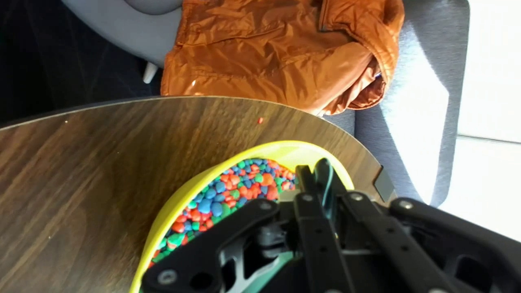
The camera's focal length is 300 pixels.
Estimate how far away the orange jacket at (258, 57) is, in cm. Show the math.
True span: about 56.2 cm
Edge pixels: (165, 57), (397, 57)
Span in the image = 397 - 165 = 232 px
Distance = focal length * true span / span in the image = 300 * 56.2 / 232 = 72.7 cm
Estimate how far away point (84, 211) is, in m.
0.169
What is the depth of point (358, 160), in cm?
32.9
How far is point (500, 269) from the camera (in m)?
0.092
